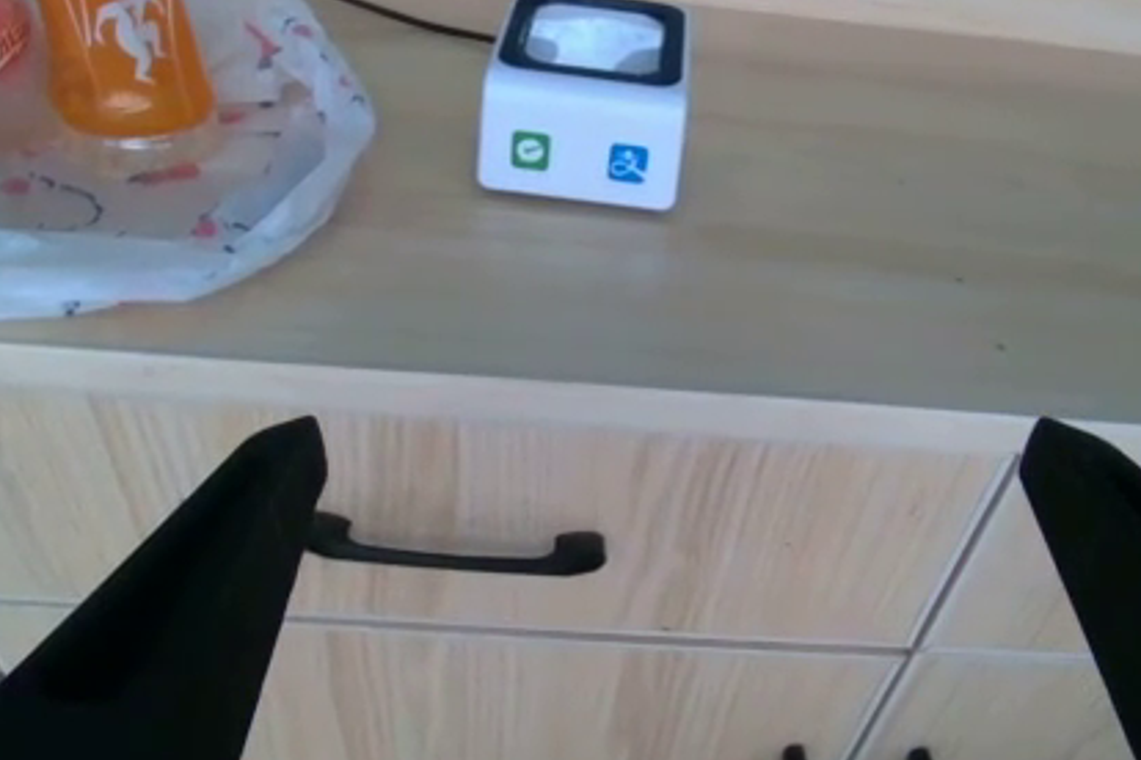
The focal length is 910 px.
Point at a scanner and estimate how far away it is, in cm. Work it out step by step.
Position in the image: (591, 95)
Edges: (482, 84), (687, 111)
Size in pixels = √((687 − 482)² + (111 − 84)²) = 207 px
Physical size ≈ 9.1 cm
Depth = focal length × physical size / size in pixels = 910 × 9.1 / 207 = 40.0 cm
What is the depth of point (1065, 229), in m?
0.483
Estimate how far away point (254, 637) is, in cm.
10.4
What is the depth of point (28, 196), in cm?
37.7
